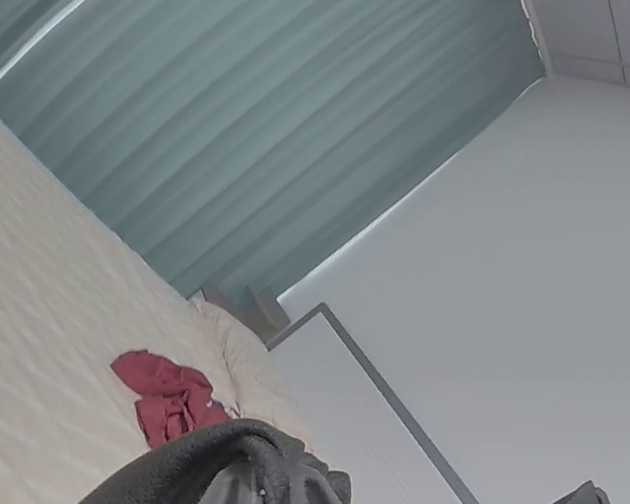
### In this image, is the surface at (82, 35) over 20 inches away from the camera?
Yes.

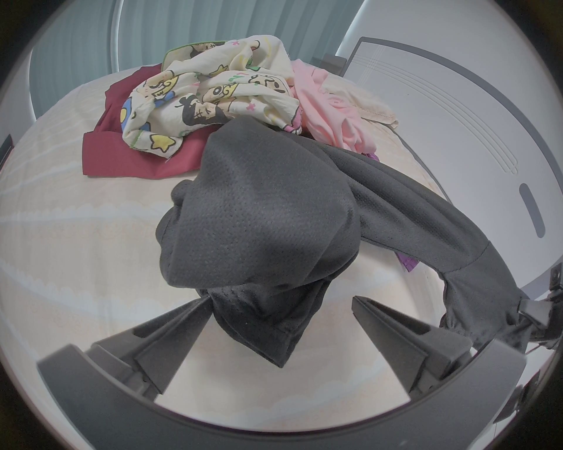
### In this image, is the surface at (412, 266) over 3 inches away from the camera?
Yes.

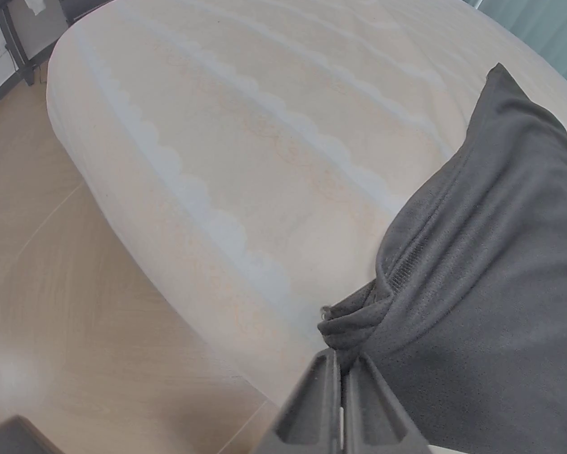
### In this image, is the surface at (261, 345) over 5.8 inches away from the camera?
No.

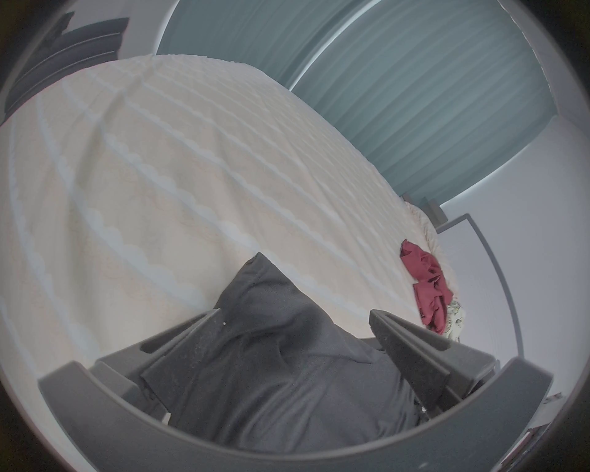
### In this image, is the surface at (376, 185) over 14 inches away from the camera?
Yes.

